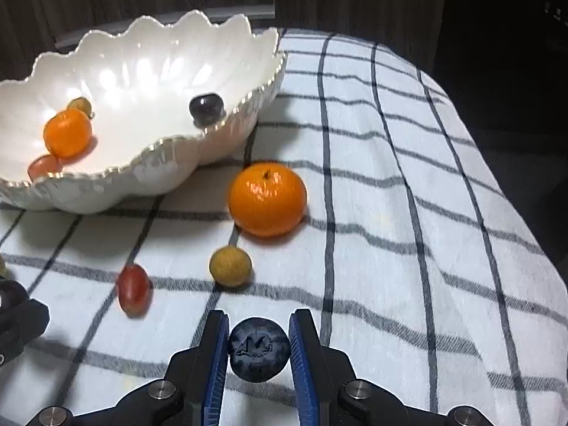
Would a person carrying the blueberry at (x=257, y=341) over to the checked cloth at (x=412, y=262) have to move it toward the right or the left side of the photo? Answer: right
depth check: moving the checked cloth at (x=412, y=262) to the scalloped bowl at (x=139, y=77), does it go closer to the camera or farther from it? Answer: farther
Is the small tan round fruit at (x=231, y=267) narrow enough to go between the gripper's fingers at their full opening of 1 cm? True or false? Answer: false
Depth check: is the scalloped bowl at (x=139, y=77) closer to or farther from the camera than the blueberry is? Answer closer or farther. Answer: farther
